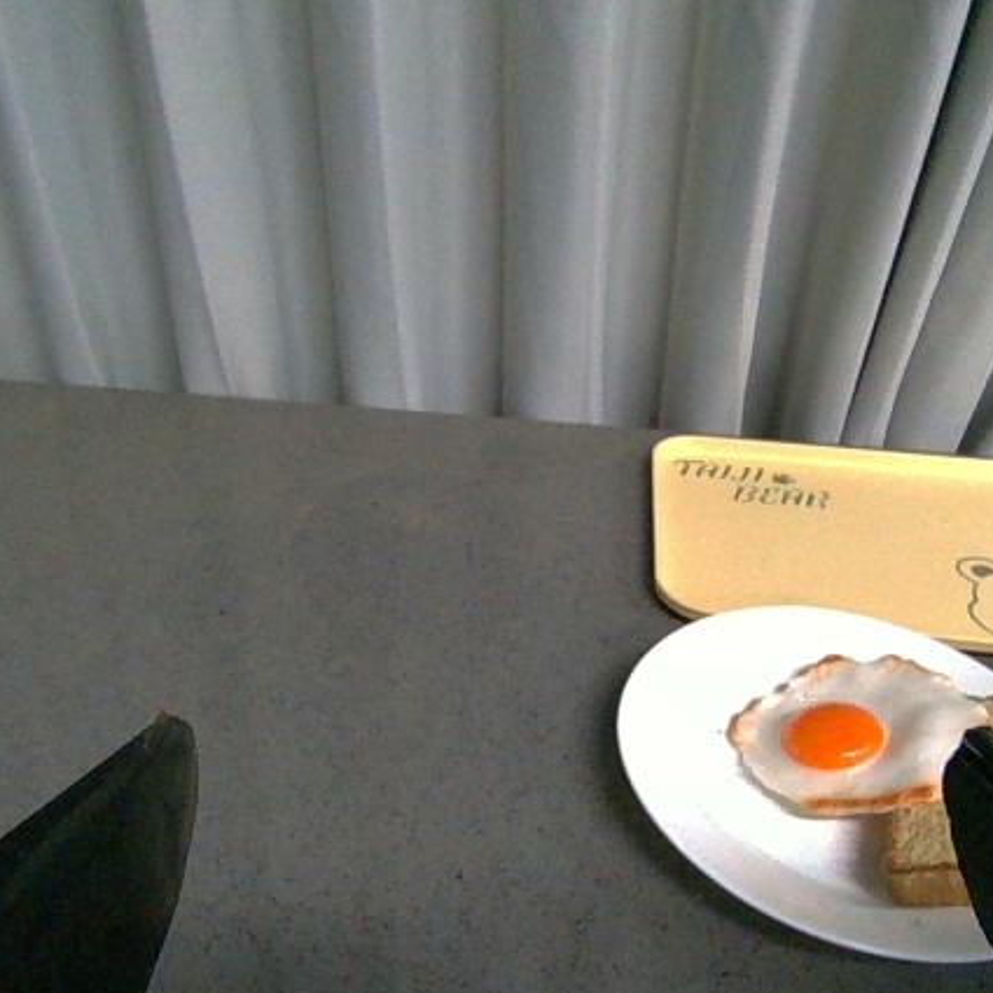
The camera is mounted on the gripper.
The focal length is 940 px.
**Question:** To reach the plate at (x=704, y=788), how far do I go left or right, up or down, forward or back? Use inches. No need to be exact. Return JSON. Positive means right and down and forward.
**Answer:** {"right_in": 4, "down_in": 9, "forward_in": 9}

